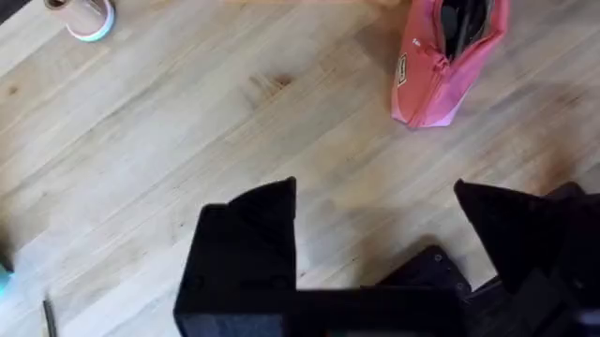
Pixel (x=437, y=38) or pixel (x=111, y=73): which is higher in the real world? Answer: Pixel (x=437, y=38)
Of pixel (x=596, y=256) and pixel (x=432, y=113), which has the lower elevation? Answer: Pixel (x=432, y=113)
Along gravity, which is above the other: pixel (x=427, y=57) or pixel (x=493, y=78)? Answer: Pixel (x=427, y=57)
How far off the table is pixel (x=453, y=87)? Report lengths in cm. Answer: 6.3 cm
